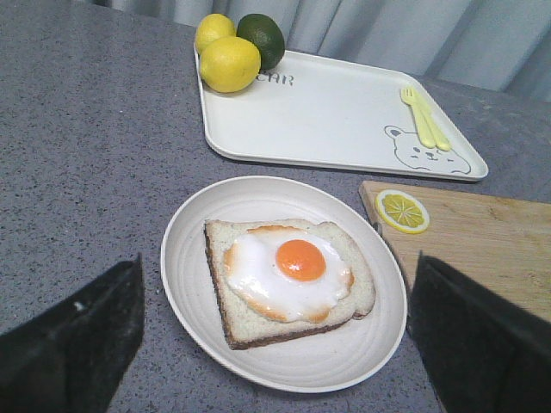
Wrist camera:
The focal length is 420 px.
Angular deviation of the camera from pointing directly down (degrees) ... 48
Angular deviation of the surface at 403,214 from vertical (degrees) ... 88
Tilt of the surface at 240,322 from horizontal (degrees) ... 2
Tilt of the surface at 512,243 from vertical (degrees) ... 89
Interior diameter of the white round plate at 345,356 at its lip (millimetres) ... 189
